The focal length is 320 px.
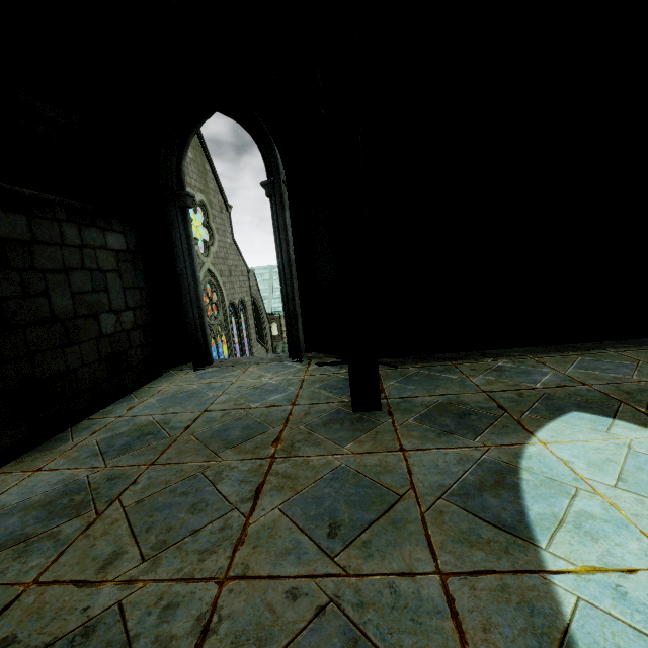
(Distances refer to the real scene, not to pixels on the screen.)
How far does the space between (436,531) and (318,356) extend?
14.4 feet

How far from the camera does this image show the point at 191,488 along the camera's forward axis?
8.87 feet

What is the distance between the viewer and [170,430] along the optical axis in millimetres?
3836

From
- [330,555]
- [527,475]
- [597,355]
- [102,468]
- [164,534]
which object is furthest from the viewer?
[597,355]

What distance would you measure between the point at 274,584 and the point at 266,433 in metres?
1.79

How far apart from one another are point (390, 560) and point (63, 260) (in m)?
5.10

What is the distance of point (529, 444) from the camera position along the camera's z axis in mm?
2830

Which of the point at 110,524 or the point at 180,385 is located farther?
the point at 180,385

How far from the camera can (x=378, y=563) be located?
1848 mm

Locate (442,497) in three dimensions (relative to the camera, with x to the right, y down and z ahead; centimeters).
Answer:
(85, 124, 231)

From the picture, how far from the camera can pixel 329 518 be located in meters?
2.22

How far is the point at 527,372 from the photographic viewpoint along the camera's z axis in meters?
4.54

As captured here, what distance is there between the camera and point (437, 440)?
3039 mm

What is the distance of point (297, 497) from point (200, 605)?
891mm

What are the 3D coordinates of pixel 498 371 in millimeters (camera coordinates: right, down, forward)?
(2531, 682, 4695)

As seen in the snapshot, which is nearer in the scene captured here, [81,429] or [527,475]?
[527,475]

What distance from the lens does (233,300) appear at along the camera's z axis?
24.4 metres

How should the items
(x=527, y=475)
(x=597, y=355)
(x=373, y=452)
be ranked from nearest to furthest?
(x=527, y=475)
(x=373, y=452)
(x=597, y=355)

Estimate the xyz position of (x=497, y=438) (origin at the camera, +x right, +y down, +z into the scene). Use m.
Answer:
(1.59, 1.05, 2.97)

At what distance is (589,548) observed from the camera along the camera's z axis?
1.81 meters

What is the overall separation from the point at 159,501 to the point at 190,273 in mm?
4526

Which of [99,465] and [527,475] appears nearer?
[527,475]

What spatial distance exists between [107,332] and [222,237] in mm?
20123
